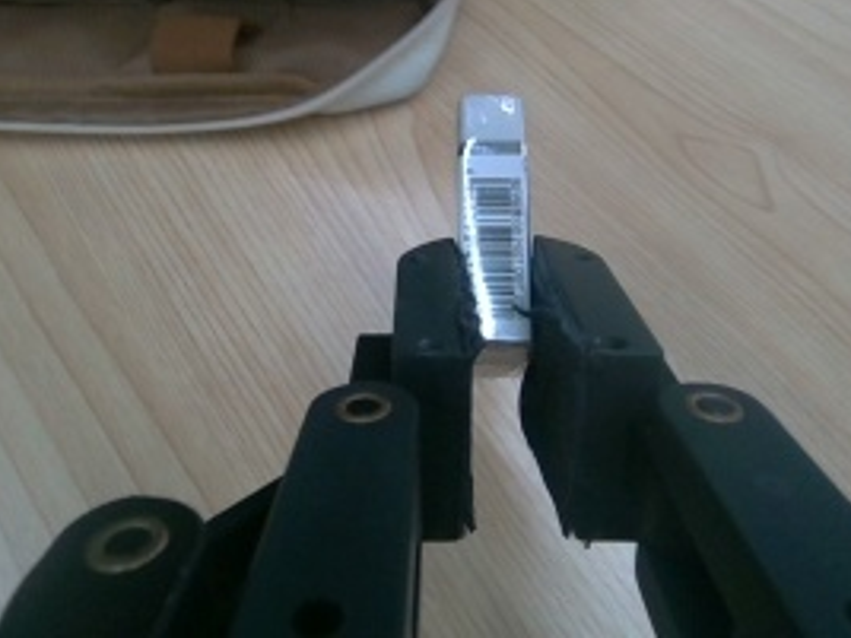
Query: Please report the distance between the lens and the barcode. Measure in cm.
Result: The camera sees the barcode at a depth of 9.6 cm.
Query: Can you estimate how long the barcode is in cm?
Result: Physically, the barcode is about 1.9 cm in length.
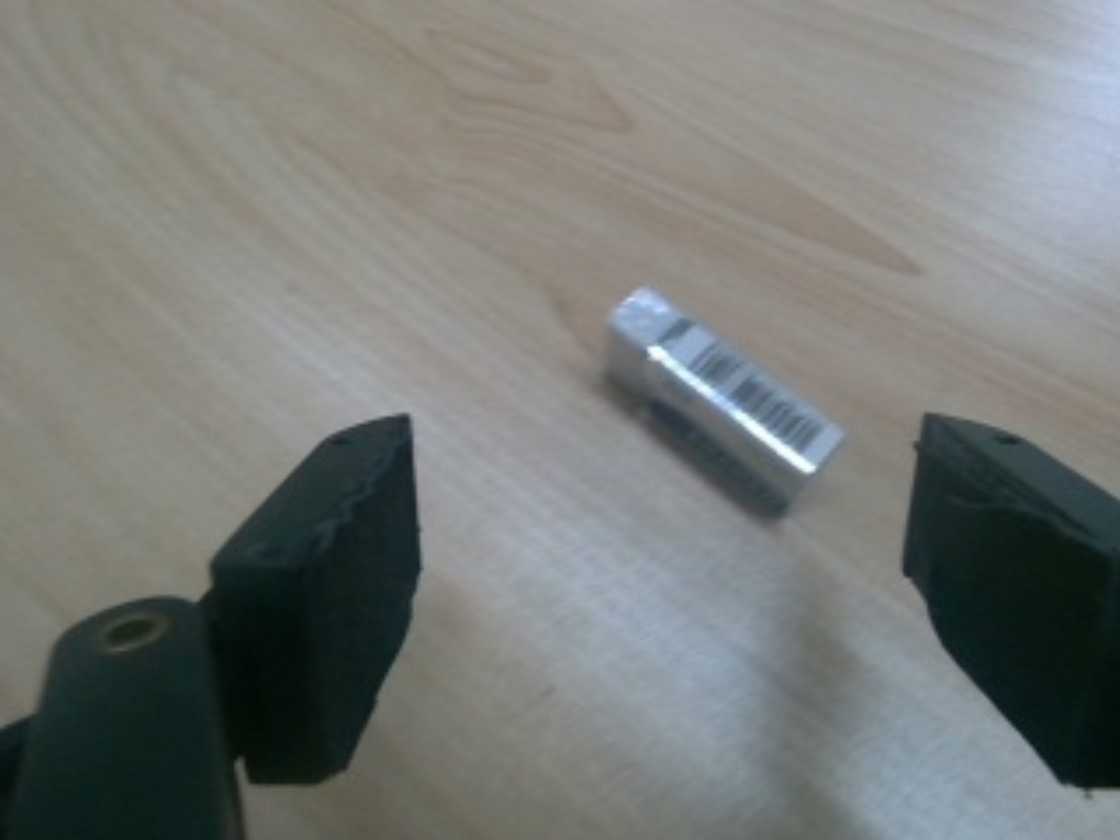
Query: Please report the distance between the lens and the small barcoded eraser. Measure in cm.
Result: The camera sees the small barcoded eraser at a depth of 12.7 cm.
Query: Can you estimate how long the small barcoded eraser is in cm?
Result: Physically, the small barcoded eraser is about 4.2 cm in length.
